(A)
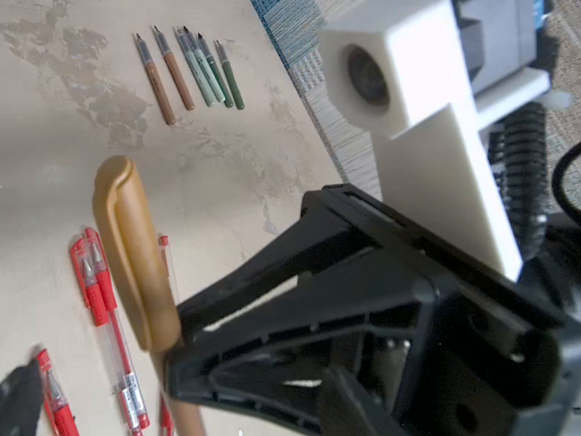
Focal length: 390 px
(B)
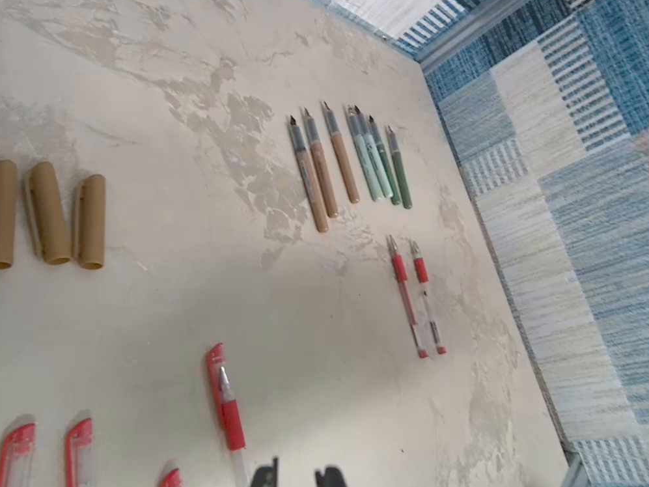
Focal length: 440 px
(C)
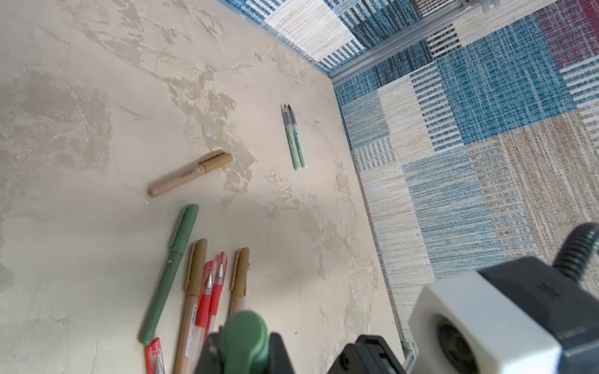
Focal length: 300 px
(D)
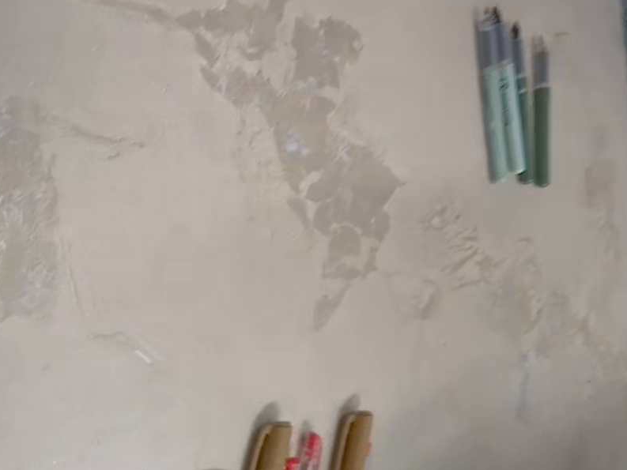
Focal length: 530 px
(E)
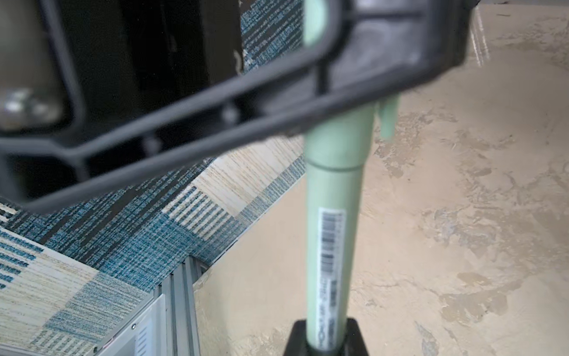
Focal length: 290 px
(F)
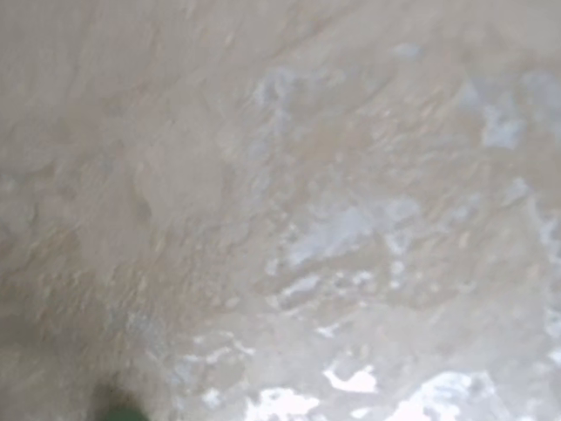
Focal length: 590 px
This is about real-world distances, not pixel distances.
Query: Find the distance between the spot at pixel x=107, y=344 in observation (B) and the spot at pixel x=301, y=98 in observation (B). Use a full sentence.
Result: The vector from the spot at pixel x=107, y=344 in observation (B) to the spot at pixel x=301, y=98 in observation (B) has a length of 344 mm.
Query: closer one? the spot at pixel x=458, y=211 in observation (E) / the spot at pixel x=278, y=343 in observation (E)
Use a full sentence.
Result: In the depth comparison of the spot at pixel x=458, y=211 in observation (E) and the spot at pixel x=278, y=343 in observation (E), the closer one is the spot at pixel x=458, y=211 in observation (E).
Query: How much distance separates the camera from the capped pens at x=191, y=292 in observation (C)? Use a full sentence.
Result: The distance between the lens and the capped pens at x=191, y=292 in observation (C) is 296 mm.
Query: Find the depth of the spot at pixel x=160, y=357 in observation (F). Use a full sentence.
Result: The photo places the spot at pixel x=160, y=357 in observation (F) at a depth of 105 mm.
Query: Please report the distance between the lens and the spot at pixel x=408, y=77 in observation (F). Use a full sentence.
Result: The estimated depth of the spot at pixel x=408, y=77 in observation (F) from the camera is 106 mm.
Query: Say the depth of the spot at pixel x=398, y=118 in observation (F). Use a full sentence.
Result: The z-distance from the camera to the spot at pixel x=398, y=118 in observation (F) is 107 mm.
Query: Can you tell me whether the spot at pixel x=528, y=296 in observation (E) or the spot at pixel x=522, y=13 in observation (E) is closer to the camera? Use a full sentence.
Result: Of the two, the spot at pixel x=528, y=296 in observation (E) and the spot at pixel x=522, y=13 in observation (E), the one nearest the camera is the spot at pixel x=528, y=296 in observation (E).
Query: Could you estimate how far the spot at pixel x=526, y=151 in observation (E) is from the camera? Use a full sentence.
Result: The range from the camera to the spot at pixel x=526, y=151 in observation (E) is 296 mm.
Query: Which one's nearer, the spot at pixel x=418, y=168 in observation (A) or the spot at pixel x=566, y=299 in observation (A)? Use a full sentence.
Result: Out of the spot at pixel x=418, y=168 in observation (A) and the spot at pixel x=566, y=299 in observation (A), closest to the camera is the spot at pixel x=418, y=168 in observation (A).
